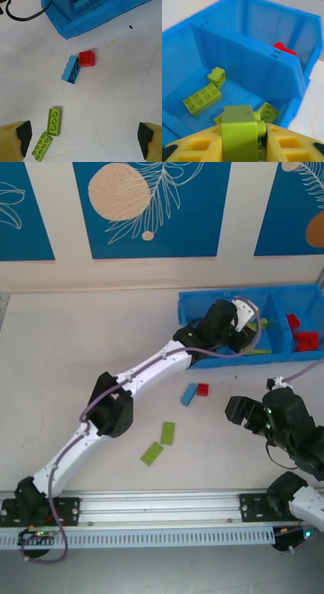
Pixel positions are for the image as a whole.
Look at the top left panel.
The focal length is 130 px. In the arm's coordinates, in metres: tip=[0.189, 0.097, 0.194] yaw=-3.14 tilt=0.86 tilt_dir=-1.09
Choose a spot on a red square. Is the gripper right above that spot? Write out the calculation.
Red square: at (86, 58)
Going straight down, the gripper lands at: (130, 121)
Offset right in the picture ≈ -0.080 m
Offset up in the picture ≈ 0.137 m
Picture right, in the arm's axes = (cos(yaw), sin(yaw)) = (cos(-3.14), sin(-3.14)) = (-1.000, -0.002)
Picture up, in the arm's axes = (-sin(yaw), cos(yaw)) = (0.002, -1.000)
Move = offset right * picture right + offset up * picture up = -0.080 * (-1.000, -0.002) + 0.137 * (0.002, -1.000) = (0.080, -0.137) m
Goal = tip + move = (0.189, 0.097) + (0.080, -0.137) = (0.269, -0.040) m
Length of the move = sqrt(0.080^2 + (-0.137)^2) = 0.159 m
Lined up (within 0.02 m)? 0.159 >= 0.02, so no
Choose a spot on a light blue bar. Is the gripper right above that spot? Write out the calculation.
Light blue bar: at (71, 69)
Going straight down, the gripper lands at: (130, 121)
Offset right in the picture ≈ -0.116 m
Offset up in the picture ≈ 0.114 m
Picture right, in the arm's axes = (cos(yaw), sin(yaw)) = (cos(-3.14), sin(-3.14)) = (-1.000, -0.002)
Picture up, in the arm's axes = (-sin(yaw), cos(yaw)) = (0.002, -1.000)
Move = offset right * picture right + offset up * picture up = -0.116 * (-1.000, -0.002) + 0.114 * (0.002, -1.000) = (0.116, -0.114) m
Goal = tip + move = (0.189, 0.097) + (0.116, -0.114) = (0.305, -0.017) m
Length of the move = sqrt(0.116^2 + (-0.114)^2) = 0.163 m
Lined up (within 0.02 m)? 0.163 >= 0.02, so no
